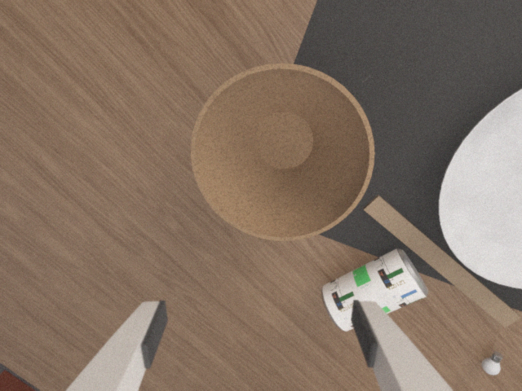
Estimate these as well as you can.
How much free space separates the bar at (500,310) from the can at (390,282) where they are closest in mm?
8 mm
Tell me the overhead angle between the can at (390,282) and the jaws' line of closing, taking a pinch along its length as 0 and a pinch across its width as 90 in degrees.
38 deg
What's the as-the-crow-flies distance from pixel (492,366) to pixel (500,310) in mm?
95 mm
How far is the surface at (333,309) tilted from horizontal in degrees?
37 deg
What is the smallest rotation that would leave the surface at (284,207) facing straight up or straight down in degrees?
59 deg
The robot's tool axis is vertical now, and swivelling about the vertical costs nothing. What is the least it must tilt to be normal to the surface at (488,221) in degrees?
0 deg
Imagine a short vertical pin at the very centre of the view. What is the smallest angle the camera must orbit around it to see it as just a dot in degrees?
24 deg
